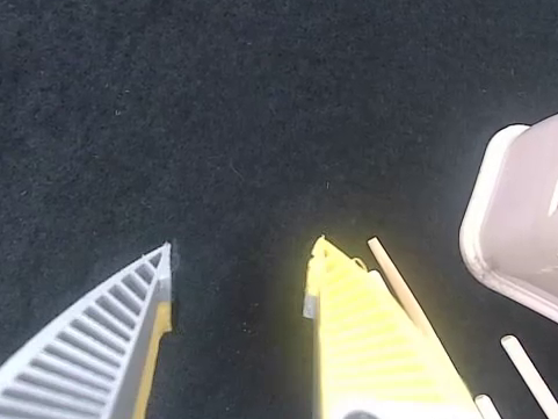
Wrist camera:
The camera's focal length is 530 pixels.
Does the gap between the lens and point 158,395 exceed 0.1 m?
Yes.
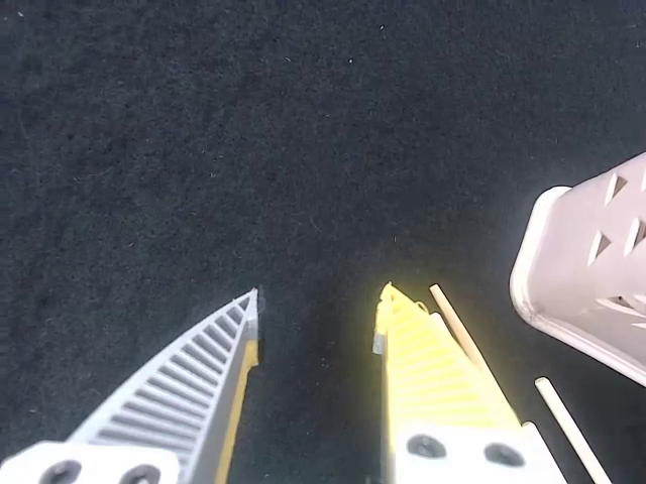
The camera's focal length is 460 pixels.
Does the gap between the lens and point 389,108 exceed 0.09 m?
Yes.
